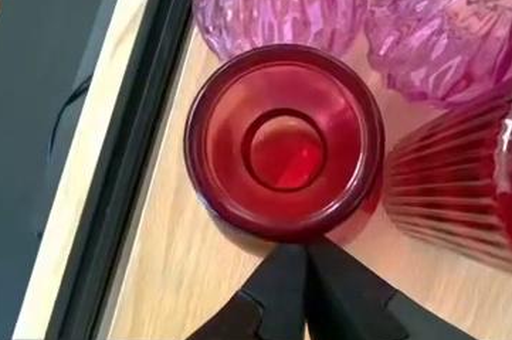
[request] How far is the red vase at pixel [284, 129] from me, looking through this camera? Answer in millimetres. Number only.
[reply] 103
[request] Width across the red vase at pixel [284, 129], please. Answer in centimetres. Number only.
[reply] 4.3
